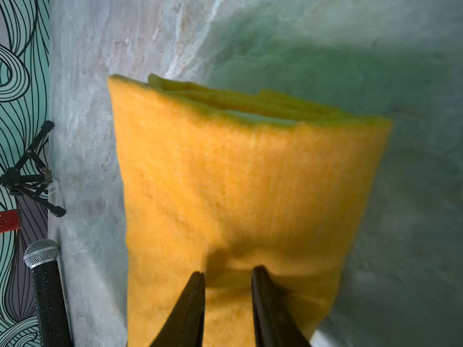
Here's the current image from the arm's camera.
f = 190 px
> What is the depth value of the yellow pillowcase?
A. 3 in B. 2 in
A
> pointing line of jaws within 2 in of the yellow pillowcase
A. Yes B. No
A
